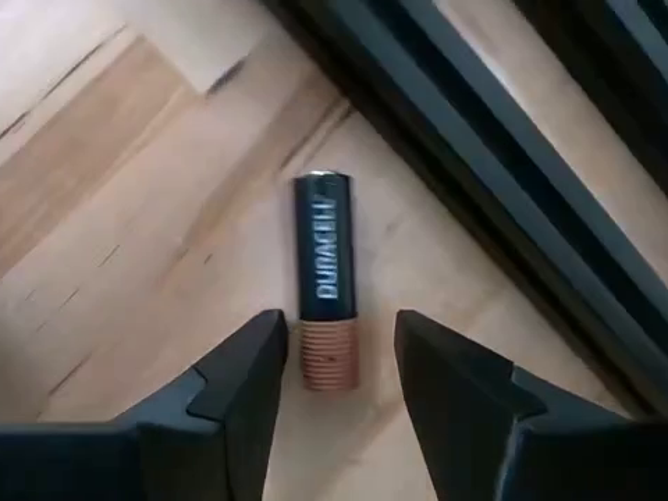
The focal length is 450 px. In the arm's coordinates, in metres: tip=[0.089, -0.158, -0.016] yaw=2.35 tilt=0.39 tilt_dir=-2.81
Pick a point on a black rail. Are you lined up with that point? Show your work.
Black rail: at (501, 153)
Where the gripper would land: (342, 329)
Gap right in the image: about 0.032 m
Gap up in the image: about 0.041 m
Image right, in the arm's axes = (cos(yaw), sin(yaw)) = (cos(2.35), sin(2.35)) = (-0.703, 0.711)
Image up, in the arm's axes = (-sin(yaw), cos(yaw)) = (-0.711, -0.703)
Move = gap right * image right + gap up * image up = 0.032 * (-0.703, 0.711) + 0.041 * (-0.711, -0.703) = (-0.052, -0.006) m
New position = tip + move = (0.089, -0.158) + (-0.052, -0.006) = (0.037, -0.164) m
Length of the move = sqrt((-0.052)^2 + (-0.006)^2) = 0.052 m
Lined up (within 0.02 m)? 0.052 >= 0.02, so no
